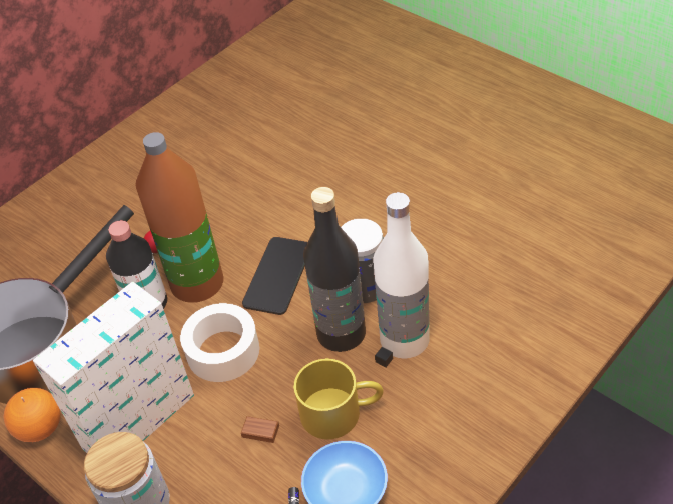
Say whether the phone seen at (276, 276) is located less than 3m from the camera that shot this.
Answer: yes
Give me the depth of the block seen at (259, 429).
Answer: ~1.36m
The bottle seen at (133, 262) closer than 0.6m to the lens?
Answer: no
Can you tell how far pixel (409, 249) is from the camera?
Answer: ~1.28m
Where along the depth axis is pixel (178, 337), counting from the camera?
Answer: ~1.50m
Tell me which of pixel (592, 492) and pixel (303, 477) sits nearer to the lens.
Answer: pixel (303, 477)
